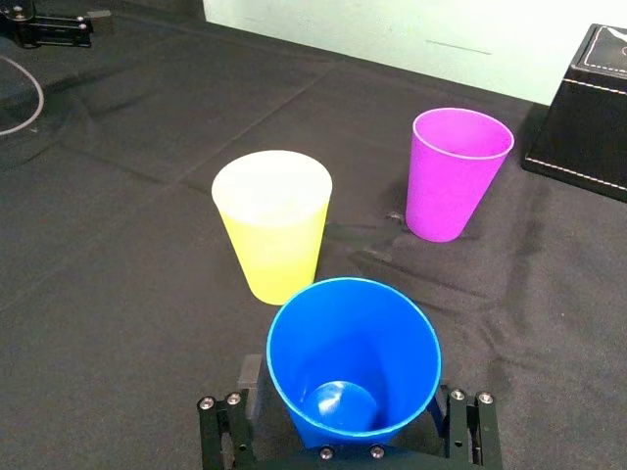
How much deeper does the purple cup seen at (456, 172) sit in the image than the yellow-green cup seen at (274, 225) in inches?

~2.0 inches.

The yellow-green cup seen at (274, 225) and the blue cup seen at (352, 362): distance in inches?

~3.0 inches.

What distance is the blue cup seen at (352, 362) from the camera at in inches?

~7.4 inches.

